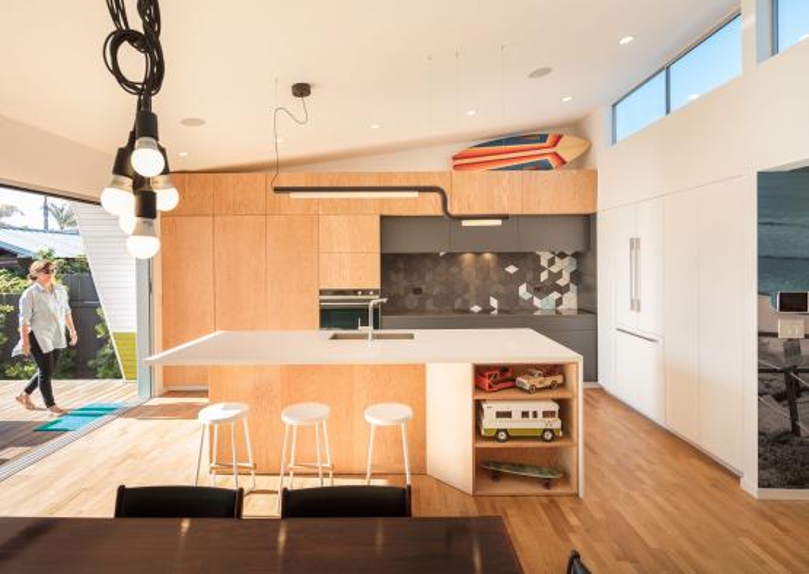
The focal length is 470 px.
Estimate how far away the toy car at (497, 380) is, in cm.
300.0
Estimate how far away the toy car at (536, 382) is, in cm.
295.1
